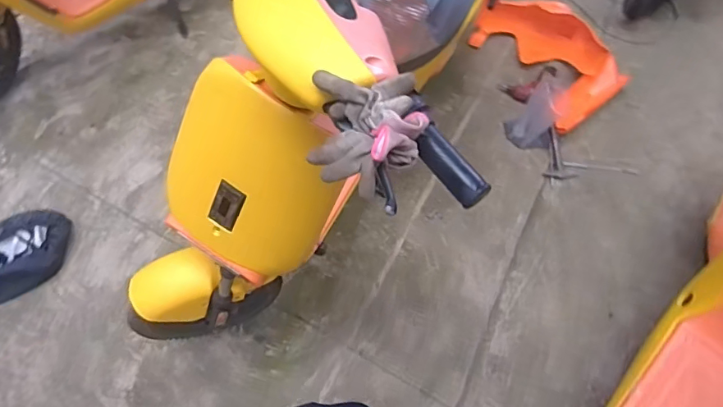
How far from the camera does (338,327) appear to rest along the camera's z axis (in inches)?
54.57

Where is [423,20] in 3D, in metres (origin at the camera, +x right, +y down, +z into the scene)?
(0.105, -0.311, 0.829)

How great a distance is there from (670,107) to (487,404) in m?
1.17

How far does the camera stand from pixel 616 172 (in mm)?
1605

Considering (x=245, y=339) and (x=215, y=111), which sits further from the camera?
(x=245, y=339)

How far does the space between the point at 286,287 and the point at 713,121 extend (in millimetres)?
1548

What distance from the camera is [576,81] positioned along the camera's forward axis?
5.300 ft

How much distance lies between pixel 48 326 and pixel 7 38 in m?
0.95

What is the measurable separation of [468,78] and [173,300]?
123.0 centimetres

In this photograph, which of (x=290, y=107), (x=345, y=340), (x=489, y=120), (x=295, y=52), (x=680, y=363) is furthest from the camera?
(x=489, y=120)

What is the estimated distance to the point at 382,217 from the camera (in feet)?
5.17

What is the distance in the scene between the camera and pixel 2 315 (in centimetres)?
139.1

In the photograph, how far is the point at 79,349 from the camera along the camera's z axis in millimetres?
1375

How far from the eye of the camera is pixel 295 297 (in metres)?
1.42

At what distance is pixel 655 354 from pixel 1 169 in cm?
195.0

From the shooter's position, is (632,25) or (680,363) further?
(632,25)

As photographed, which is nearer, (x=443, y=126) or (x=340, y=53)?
(x=340, y=53)

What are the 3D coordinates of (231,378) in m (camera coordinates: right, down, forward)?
(-0.357, 0.481, 1.334)

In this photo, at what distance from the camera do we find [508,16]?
1.74m

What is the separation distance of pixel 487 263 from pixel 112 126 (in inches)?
52.24

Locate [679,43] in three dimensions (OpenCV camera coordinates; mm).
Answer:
(1112, -559, 1721)

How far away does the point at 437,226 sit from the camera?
60.00 inches

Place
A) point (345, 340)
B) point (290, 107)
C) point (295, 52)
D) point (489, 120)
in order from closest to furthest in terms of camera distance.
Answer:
point (295, 52), point (290, 107), point (345, 340), point (489, 120)
